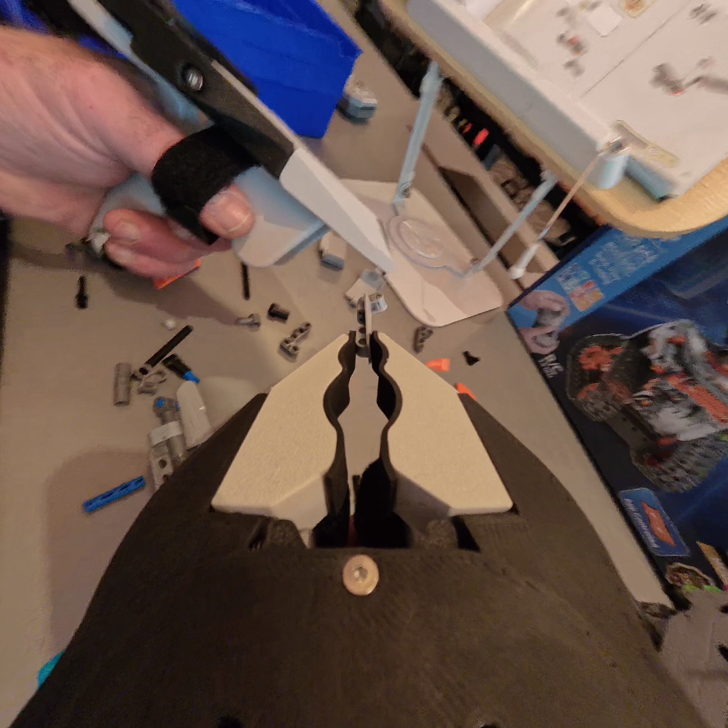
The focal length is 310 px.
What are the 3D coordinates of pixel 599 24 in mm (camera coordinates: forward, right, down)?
(206, 158, -228)

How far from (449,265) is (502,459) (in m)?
0.339

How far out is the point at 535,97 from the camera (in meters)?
0.208

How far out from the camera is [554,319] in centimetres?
33.2

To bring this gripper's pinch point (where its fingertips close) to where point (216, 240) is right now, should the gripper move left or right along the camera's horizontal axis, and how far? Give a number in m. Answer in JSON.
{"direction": "left", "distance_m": 0.074}

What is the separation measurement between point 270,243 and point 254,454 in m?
0.110

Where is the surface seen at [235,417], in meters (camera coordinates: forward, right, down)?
(0.085, -0.036, 0.015)

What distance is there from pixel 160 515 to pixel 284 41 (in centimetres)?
41.2

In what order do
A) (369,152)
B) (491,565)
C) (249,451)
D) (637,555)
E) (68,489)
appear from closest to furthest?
(491,565) → (249,451) → (68,489) → (637,555) → (369,152)

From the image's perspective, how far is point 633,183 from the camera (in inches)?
8.23

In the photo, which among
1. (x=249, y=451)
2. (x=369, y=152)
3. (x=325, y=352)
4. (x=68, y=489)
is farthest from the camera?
(x=369, y=152)

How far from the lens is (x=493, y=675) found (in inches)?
1.57

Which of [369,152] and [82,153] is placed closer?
[82,153]

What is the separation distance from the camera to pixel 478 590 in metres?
0.048

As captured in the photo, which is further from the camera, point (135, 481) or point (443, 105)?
point (443, 105)

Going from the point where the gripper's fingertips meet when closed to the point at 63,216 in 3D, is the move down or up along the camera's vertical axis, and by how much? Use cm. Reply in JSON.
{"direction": "up", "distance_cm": 6.0}

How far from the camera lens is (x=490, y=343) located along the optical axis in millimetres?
338

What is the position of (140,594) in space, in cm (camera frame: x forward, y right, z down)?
(5.0, -3.7, 3.8)

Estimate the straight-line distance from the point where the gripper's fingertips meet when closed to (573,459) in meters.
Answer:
0.272

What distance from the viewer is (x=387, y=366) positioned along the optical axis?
108 millimetres

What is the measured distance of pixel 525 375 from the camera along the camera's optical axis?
1.102 ft

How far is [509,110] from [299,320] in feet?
0.736

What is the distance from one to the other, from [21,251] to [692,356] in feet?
1.561

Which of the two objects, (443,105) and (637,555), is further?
(443,105)

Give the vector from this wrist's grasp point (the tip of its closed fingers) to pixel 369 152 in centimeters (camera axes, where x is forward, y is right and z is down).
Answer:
(30.2, 0.7, -29.9)

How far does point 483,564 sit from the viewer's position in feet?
0.167

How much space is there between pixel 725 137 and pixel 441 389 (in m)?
0.267
